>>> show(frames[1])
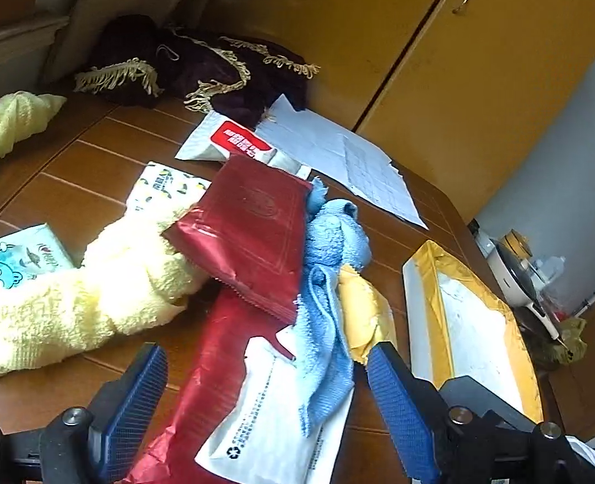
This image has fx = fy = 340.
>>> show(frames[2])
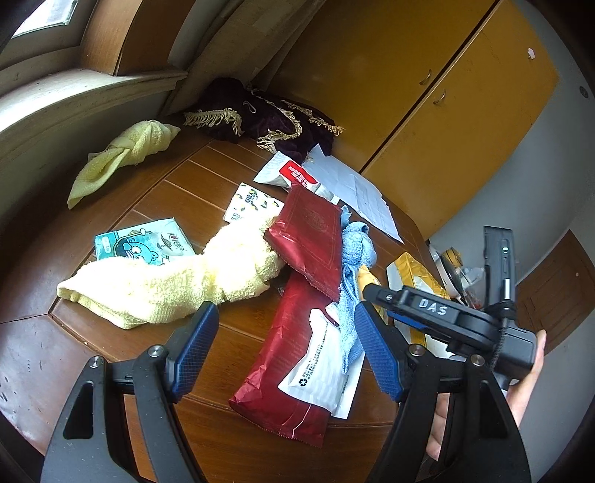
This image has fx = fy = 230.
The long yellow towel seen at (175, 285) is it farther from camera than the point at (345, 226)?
No
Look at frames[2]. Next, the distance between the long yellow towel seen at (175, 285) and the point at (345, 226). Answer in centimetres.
25 centimetres
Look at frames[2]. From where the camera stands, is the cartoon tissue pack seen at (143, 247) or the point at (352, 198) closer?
The cartoon tissue pack seen at (143, 247)
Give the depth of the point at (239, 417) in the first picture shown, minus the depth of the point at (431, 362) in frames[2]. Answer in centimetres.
7 centimetres
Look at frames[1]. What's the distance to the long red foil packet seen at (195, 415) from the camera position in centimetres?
14 centimetres
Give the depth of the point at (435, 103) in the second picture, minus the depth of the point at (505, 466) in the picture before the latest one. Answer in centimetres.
43 centimetres
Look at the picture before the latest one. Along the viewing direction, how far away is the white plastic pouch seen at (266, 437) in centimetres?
14 centimetres
